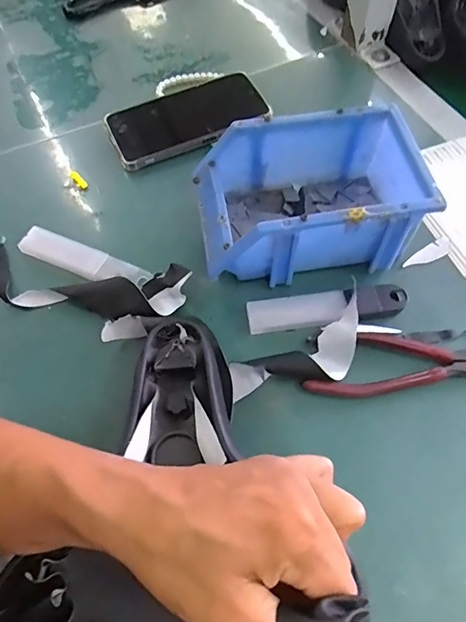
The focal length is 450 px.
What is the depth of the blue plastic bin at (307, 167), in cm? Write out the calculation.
Opposite edges: (198, 201), (445, 201)
Real size parallel to the image plane ≈ 20.9 cm
Size in pixels = 445 - 198 = 247 px
Depth = focal length * real size / size in pixels = 450 * 20.9 / 247 = 38.1 cm
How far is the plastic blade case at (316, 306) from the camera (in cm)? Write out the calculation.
Opposite edges: (248, 320), (407, 298)
Real size parallel to the image plane ≈ 13.0 cm
Size in pixels = sqrt((407 - 248)^2 + (320 - 298)^2) = 161 px
Depth = focal length * real size / size in pixels = 450 * 13.0 / 161 = 36.3 cm
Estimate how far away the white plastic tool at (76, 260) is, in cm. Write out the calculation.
Opposite edges: (23, 237), (143, 284)
Real size parallel to the image plane ≈ 11.1 cm
Size in pixels = sqrt((143 - 23)^2 + (284 - 237)^2) = 129 px
Depth = focal length * real size / size in pixels = 450 * 11.1 / 129 = 38.7 cm
